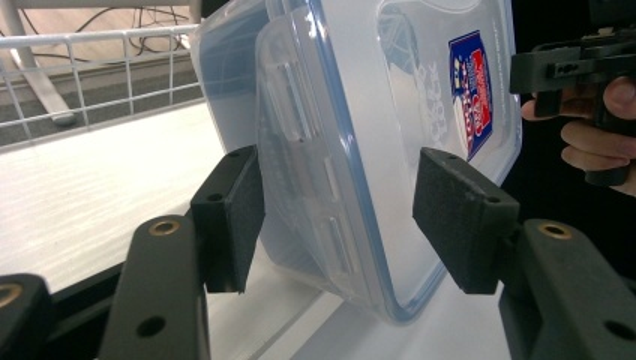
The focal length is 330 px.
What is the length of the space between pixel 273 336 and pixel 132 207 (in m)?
0.214

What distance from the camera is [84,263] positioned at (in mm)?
313

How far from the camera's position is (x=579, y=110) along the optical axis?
23.9 centimetres

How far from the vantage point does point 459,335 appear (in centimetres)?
39.1

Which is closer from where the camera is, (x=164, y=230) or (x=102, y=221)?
(x=164, y=230)

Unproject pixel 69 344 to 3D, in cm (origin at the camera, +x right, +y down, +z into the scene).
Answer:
(-4.7, 3.1, 6.1)

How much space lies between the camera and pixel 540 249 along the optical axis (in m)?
0.067

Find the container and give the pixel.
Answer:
[374,143]

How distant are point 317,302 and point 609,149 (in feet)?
0.922

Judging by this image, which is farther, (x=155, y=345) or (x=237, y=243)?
(x=237, y=243)

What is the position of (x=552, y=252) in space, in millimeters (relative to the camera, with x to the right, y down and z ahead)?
(48, 15, 66)

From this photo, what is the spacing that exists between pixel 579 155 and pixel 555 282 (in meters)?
0.240

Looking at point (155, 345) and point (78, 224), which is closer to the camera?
point (155, 345)

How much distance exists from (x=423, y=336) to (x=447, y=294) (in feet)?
0.248

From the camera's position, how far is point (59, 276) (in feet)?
0.980

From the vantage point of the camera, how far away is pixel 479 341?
1.290ft

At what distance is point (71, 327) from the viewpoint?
0.202 ft

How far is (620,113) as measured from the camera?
0.196 meters
